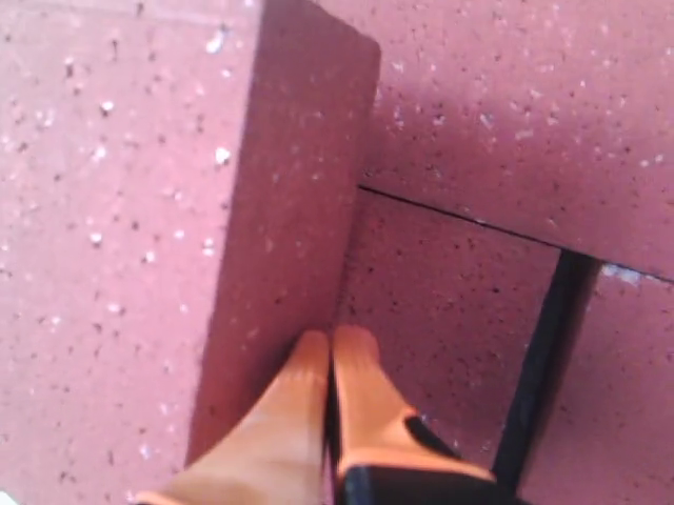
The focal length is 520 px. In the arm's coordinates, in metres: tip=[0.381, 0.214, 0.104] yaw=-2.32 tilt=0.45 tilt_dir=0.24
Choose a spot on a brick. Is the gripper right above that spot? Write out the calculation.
Brick: at (130, 230)
Spot straight below the gripper: (402, 300)
Offset right in the picture ≈ -0.028 m
Offset up in the picture ≈ 0.034 m
Picture right, in the arm's axes = (cos(yaw), sin(yaw)) = (cos(-2.32), sin(-2.32)) = (-0.681, -0.732)
Picture up, in the arm's axes = (-sin(yaw), cos(yaw)) = (0.732, -0.681)
Move = offset right · picture right + offset up · picture up = -0.028 · (-0.681, -0.732) + 0.034 · (0.732, -0.681) = (0.044, -0.003) m
Target = tip + move = (0.381, 0.214) + (0.044, -0.003) = (0.425, 0.211) m
Distance to move = √(0.044² + (-0.003)²) = 0.044 m
Lined up (within 0.02 m)? 0.044 ≥ 0.02, so no
